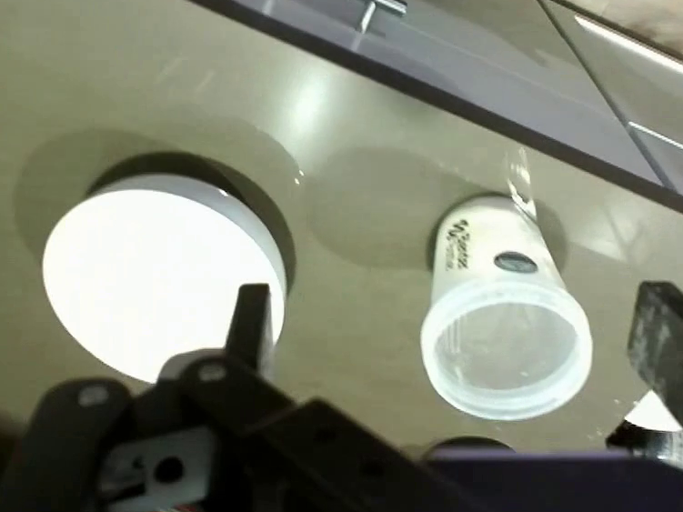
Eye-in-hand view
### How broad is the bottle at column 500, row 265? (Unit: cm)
8.6 centimeters

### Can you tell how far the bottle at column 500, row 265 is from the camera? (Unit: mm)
376 millimeters

